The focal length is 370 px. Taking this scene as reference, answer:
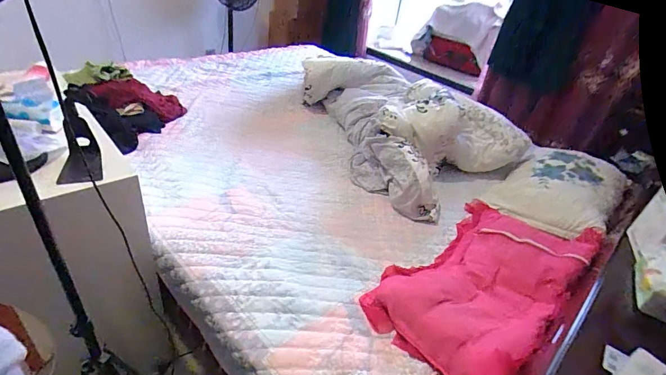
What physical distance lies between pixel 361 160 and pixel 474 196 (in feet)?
1.530

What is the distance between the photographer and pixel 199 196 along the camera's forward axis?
1.238 meters

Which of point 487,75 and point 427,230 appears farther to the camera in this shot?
point 487,75

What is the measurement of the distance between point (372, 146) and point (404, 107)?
9.54 inches

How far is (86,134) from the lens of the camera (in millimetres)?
907

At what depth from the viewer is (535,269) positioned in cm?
100.0

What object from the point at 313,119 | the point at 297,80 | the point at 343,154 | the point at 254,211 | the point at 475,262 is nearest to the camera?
the point at 475,262

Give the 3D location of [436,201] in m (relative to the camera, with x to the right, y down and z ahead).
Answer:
(0.368, 0.051, 1.313)

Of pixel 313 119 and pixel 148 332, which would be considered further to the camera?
pixel 313 119

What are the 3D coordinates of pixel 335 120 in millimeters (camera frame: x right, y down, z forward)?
(12, -325, 1794)

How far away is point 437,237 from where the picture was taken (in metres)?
1.217

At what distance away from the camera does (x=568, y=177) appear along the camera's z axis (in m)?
1.347

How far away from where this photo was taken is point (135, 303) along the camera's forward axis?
1113 millimetres

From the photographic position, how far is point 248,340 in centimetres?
84.1

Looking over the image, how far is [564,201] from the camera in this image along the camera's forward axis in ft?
4.228

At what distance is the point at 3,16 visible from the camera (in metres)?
1.063

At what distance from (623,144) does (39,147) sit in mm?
2318

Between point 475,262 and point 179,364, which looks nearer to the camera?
point 475,262

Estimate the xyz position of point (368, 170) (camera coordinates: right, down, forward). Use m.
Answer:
(0.137, -0.067, 1.448)

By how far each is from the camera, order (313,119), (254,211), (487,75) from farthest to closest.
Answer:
(487,75), (313,119), (254,211)

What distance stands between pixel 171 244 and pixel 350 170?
73.4 centimetres

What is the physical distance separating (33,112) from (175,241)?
0.479 meters

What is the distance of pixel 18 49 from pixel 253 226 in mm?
873
